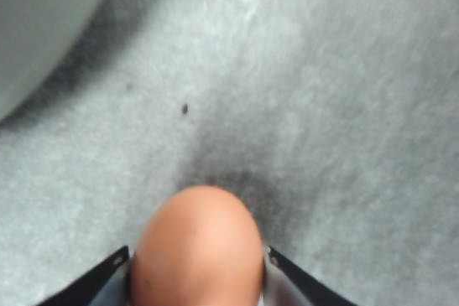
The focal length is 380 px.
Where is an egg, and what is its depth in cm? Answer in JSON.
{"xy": [196, 263], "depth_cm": 10.5}
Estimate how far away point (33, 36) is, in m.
0.108
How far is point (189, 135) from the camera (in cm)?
14.7
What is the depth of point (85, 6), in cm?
12.0
